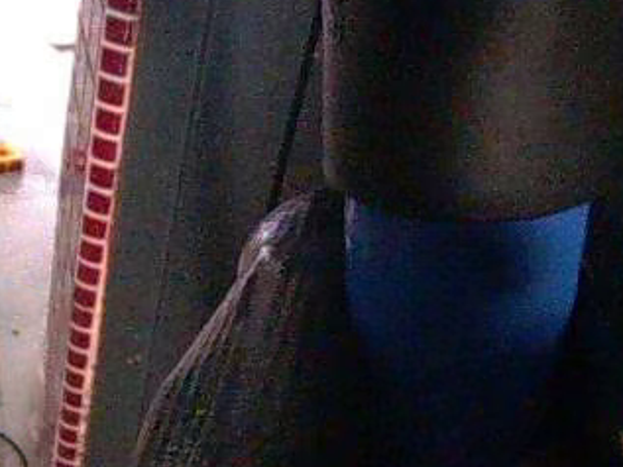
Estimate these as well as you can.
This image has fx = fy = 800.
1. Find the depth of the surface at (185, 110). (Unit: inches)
Approximately 16.4 inches
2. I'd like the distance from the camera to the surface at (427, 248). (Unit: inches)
Approximately 2.4 inches
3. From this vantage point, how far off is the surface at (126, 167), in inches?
Approximately 17.1 inches
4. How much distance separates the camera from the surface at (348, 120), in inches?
Approximately 2.4 inches
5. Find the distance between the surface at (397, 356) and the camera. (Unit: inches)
Approximately 2.6 inches
